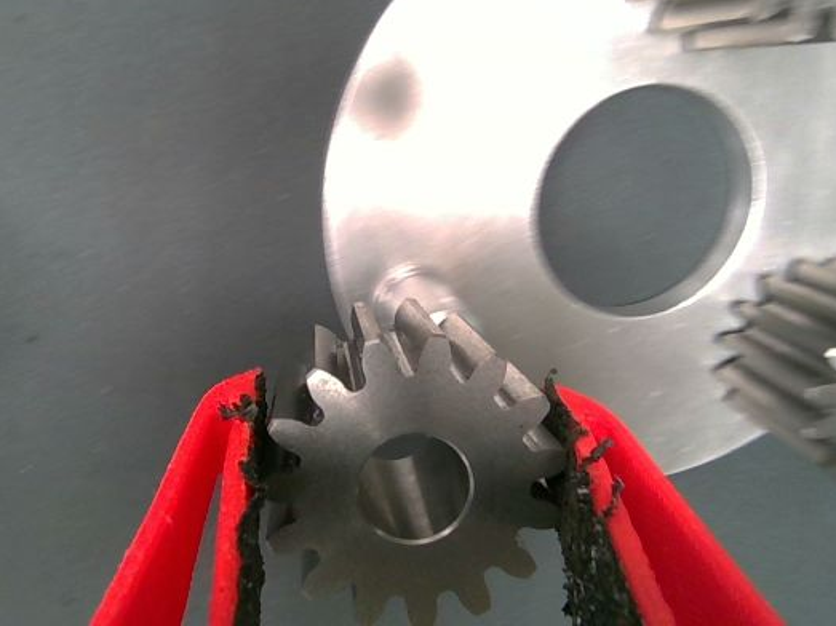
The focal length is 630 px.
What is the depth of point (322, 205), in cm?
13.8
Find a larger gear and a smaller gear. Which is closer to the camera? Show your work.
Larger gear: pixel (371, 443), depth ~ 8.2 cm
Smaller gear: pixel (784, 374), depth ~ 13.6 cm
Comparison: 8.2 < 13.6
Closer: larger gear
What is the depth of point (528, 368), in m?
0.148
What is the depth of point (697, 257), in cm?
15.1
